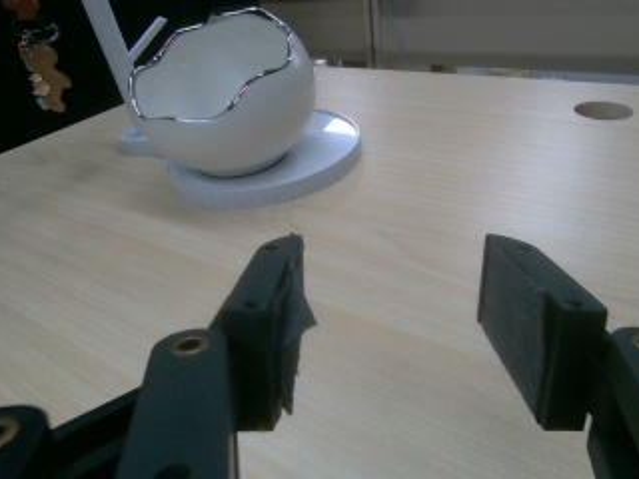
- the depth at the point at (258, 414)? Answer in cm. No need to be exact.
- The camera is 8 cm from the point at (258, 414).
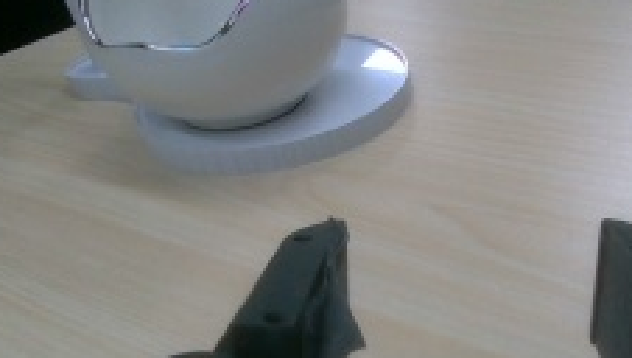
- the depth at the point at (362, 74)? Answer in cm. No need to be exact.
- The camera is 38 cm from the point at (362, 74).
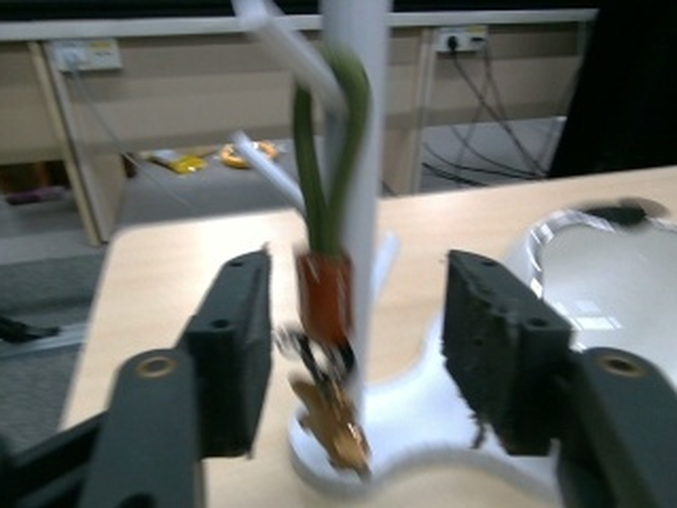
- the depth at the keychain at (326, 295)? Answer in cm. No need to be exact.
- The camera is 13 cm from the keychain at (326, 295).
